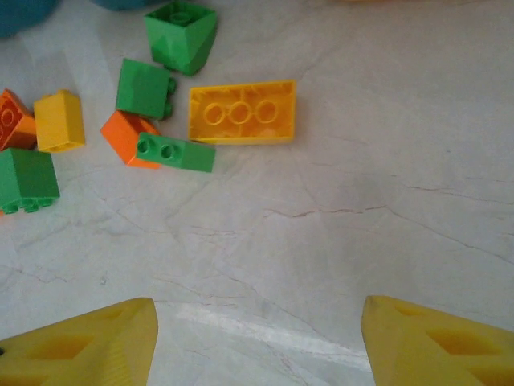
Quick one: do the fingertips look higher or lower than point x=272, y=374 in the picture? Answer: higher
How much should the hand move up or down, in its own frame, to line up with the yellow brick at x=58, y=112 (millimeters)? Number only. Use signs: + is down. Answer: -24
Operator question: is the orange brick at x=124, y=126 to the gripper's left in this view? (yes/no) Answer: yes
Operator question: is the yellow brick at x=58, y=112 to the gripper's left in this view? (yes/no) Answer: yes
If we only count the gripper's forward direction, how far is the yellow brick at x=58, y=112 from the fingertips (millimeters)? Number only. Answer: 166
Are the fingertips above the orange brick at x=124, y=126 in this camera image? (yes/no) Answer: no
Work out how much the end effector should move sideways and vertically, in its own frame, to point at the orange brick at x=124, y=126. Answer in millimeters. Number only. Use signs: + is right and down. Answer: (-81, -24)
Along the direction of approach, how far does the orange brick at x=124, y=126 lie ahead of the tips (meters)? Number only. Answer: 0.123
